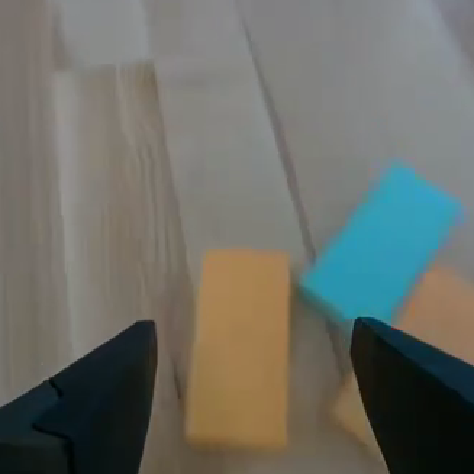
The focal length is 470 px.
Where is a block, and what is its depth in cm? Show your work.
Location: (239, 370)
Edge pixels: (235, 447), (242, 249)
Size in pixels = √((242 - 235)² + (447 - 249)²) = 198 px
True size ≈ 6.2 cm
Distance = focal length · true size / size in pixels = 470 · 6.2 / 198 = 14.7 cm
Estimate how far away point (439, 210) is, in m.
0.163
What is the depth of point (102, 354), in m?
0.086
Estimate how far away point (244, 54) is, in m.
0.208
